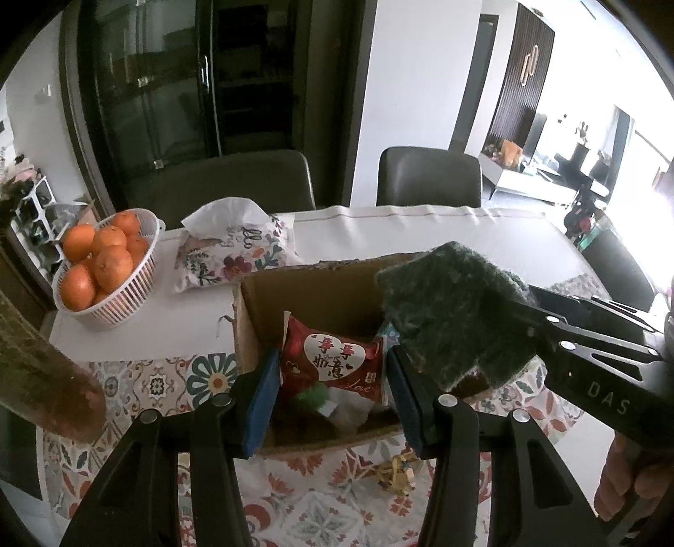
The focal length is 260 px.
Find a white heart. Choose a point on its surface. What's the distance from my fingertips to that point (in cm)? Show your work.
Where the fingertips would meet: at (333, 353), depth: about 13.1 cm
White heart: at (335, 359), depth: about 10.9 cm
Ahead = object depth - fingertip depth = 10.9 - 13.1 = -2.2 cm
Right of the fingertips: about 0.1 cm
Down from the fingertips: about -0.3 cm
Total distance = sqrt(ahead^2 + right^2 + down^2) = sqrt((-2.2)^2 + 0.1^2 + (-0.3)^2) = 2.2 cm
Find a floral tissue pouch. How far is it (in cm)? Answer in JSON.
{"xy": [251, 248], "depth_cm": 37.2}
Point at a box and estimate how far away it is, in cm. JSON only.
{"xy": [335, 298], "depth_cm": 26.3}
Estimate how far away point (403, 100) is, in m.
1.062
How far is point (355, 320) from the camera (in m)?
0.304
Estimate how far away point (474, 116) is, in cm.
211.1
